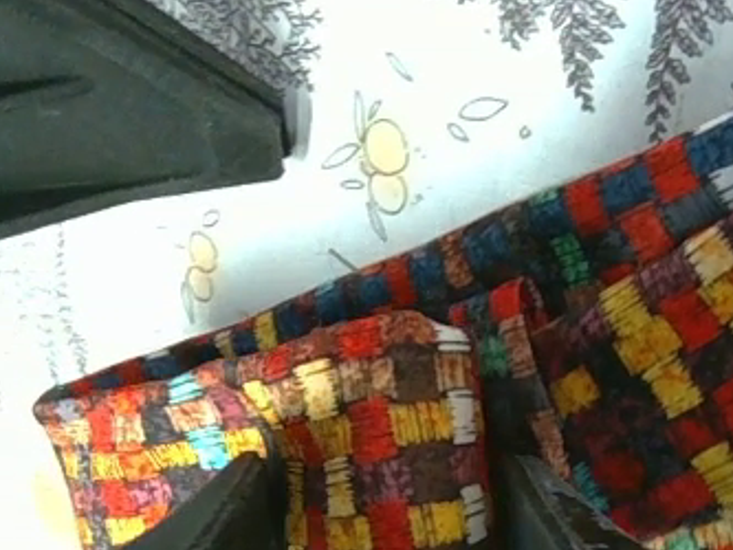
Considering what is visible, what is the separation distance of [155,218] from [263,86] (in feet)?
0.19

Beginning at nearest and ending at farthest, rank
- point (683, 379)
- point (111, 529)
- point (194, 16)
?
point (683, 379) < point (111, 529) < point (194, 16)

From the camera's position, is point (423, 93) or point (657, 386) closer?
point (657, 386)

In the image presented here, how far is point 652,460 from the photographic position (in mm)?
129

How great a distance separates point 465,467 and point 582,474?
0.075ft

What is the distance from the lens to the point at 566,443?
139 millimetres

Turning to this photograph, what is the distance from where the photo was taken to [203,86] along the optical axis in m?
0.16

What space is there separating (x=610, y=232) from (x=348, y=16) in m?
0.06

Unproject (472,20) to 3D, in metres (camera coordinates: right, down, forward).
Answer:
(0.016, -0.038, 0.148)

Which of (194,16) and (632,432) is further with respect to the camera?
(194,16)

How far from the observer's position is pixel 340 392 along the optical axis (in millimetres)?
129

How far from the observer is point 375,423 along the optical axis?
0.414ft

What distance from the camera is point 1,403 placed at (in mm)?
306

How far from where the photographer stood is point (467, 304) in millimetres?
149

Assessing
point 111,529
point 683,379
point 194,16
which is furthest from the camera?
point 194,16

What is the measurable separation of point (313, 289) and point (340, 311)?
19mm

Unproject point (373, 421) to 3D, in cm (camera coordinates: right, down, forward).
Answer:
(0.1, 2.0, 12.6)

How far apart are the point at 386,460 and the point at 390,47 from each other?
7.1cm

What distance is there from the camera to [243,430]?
142 mm

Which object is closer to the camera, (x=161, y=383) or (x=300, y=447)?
(x=300, y=447)

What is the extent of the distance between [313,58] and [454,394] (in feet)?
0.25

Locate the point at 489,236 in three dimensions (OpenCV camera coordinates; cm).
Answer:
(1.9, -0.6, 14.8)

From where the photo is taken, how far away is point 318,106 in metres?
0.17
